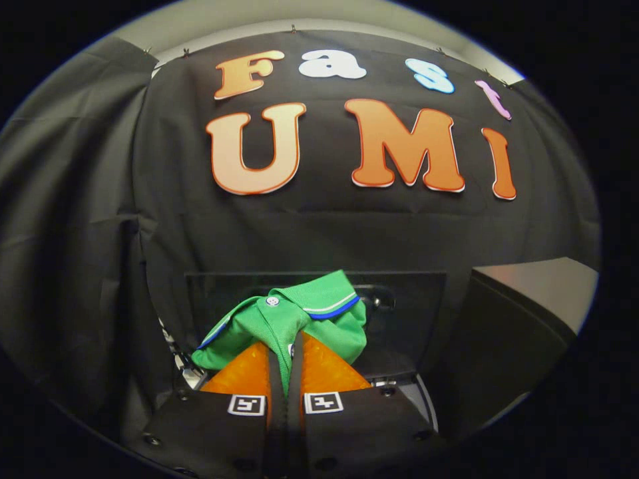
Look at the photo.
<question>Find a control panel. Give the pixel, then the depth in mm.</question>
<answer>This image doesn't seem to have a control panel in it.</answer>
